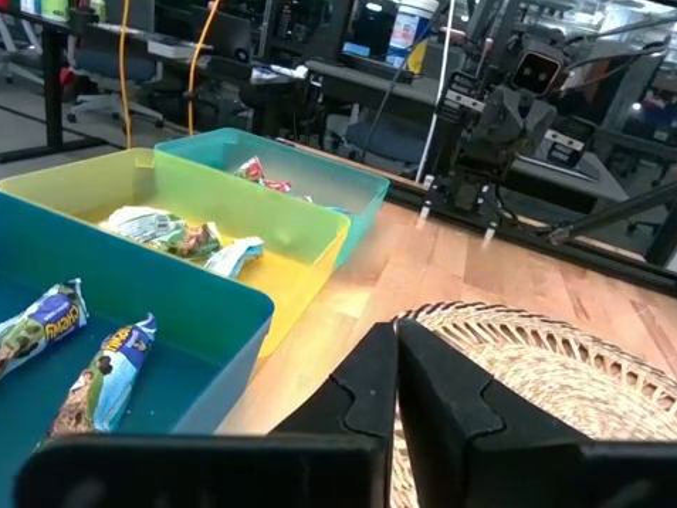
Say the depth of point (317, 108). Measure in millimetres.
The camera is 1269 mm from point (317, 108).
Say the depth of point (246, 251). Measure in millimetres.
The camera is 427 mm from point (246, 251).
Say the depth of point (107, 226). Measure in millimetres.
The camera is 398 mm from point (107, 226).
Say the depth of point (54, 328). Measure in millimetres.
The camera is 296 mm from point (54, 328).
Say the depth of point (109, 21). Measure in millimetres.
The camera is 2258 mm from point (109, 21).
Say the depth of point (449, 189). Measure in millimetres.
The camera is 743 mm from point (449, 189).
